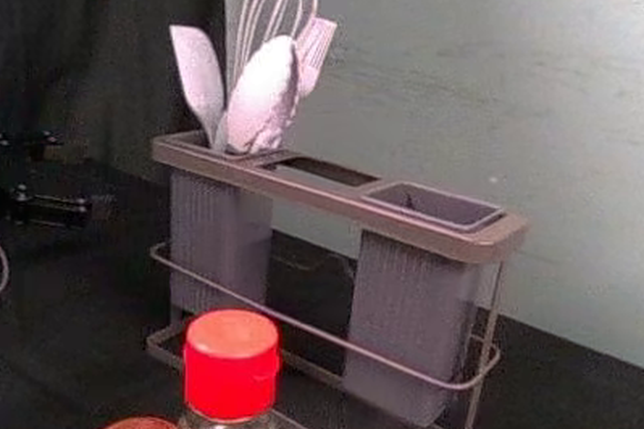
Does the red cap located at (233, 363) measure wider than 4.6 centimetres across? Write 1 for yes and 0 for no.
0
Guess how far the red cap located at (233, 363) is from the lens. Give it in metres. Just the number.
0.191
